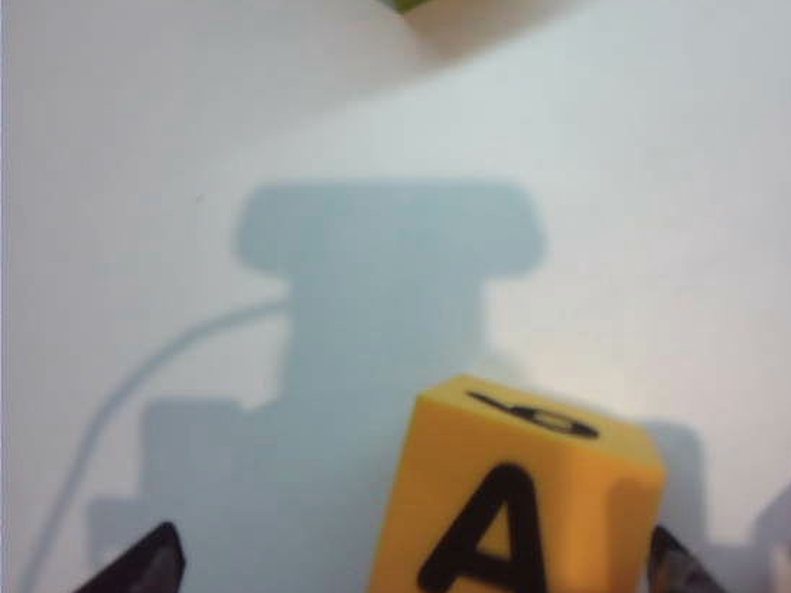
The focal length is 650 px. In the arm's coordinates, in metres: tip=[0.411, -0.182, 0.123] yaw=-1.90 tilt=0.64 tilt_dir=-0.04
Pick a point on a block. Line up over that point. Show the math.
Block: pixel (517, 527)
Going straight down, the gripper lands at: (461, 501)
Offset right in the picture ≈ 0.011 m
Offset up in the picture ≈ -0.005 m
Picture right, in the arm's axes = (cos(yaw), sin(yaw)) = (cos(-1.90), sin(-1.90)) = (-0.323, -0.946)
Picture up, in the arm's axes = (-sin(yaw), cos(yaw)) = (0.946, -0.323)
Move = offset right * picture right + offset up * picture up = 0.011 * (-0.323, -0.946) + (-0.005) * (0.946, -0.323) = (-0.008, -0.009) m
Goal = tip + move = (0.411, -0.182) + (-0.008, -0.009) = (0.403, -0.191) m
Distance to move = sqrt((-0.008)^2 + (-0.009)^2) = 0.012 m
Lined up to begin with (within 0.02 m)? 0.012 < 0.02, so yes
